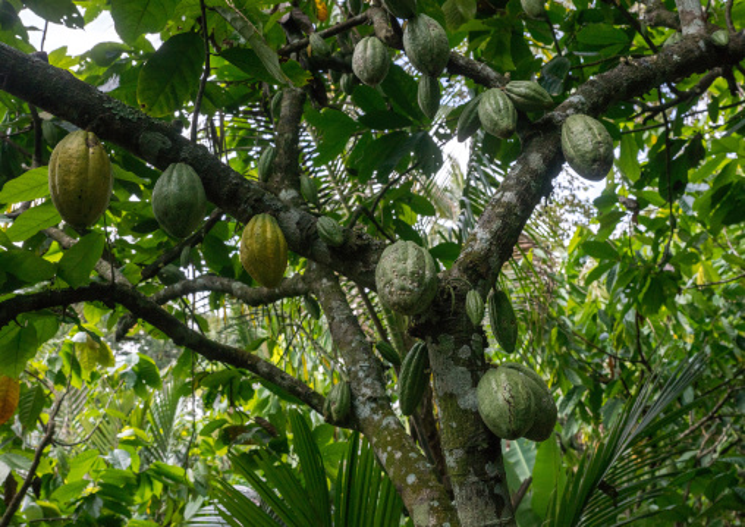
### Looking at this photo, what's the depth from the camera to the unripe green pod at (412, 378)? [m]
1.5

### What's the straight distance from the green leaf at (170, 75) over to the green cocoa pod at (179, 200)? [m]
0.3

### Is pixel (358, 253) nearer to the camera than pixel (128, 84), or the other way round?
pixel (358, 253)

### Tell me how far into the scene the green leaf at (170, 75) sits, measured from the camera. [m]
1.7

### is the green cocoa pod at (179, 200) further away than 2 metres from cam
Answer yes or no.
No

